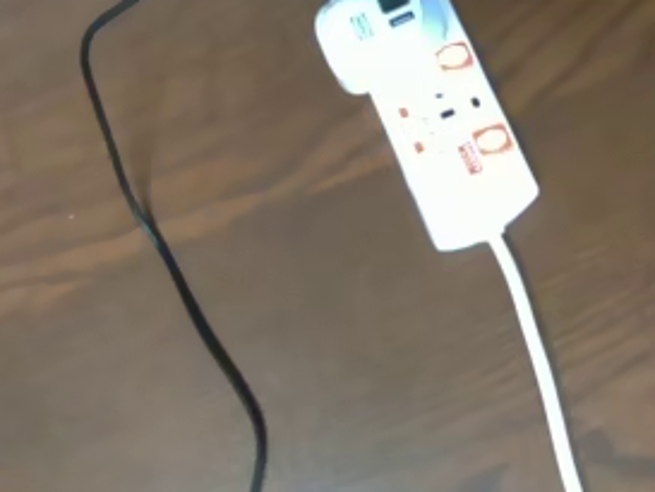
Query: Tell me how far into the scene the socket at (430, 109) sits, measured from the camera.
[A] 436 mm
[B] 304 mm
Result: A
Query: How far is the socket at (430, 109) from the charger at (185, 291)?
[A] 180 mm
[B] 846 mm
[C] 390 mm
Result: A
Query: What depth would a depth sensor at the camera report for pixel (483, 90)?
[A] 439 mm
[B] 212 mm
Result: A
